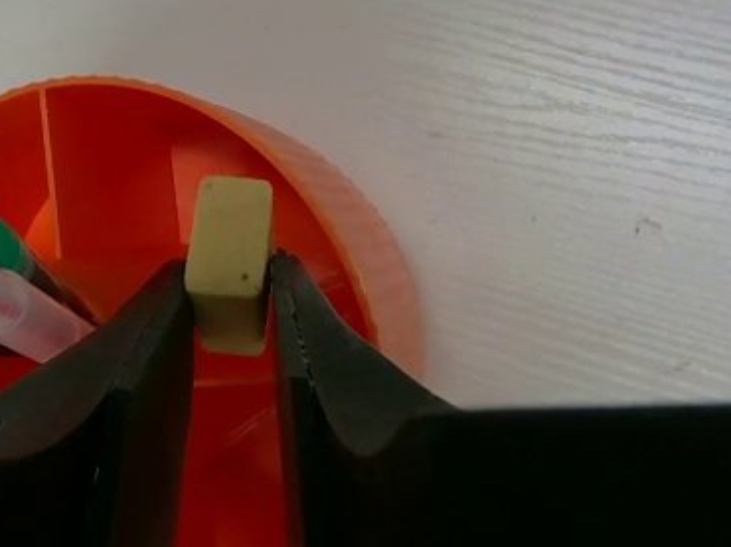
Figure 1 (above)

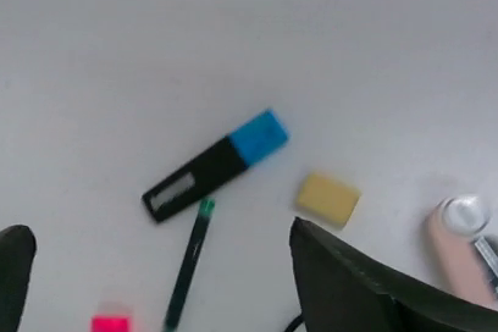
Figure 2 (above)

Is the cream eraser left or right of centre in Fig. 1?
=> Left.
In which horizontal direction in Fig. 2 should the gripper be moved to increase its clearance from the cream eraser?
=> Left.
